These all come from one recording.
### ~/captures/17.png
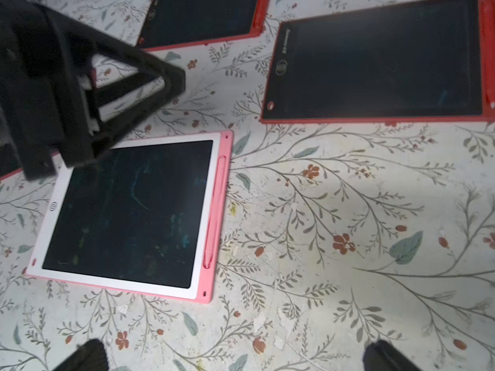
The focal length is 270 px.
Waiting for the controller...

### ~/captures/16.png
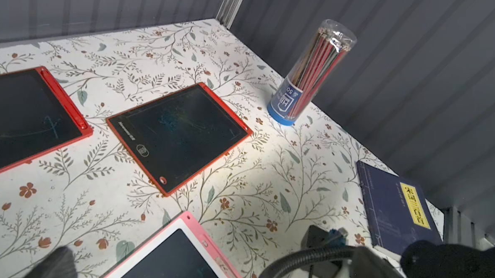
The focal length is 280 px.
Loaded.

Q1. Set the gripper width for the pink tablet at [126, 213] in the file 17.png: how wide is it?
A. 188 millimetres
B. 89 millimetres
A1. A. 188 millimetres

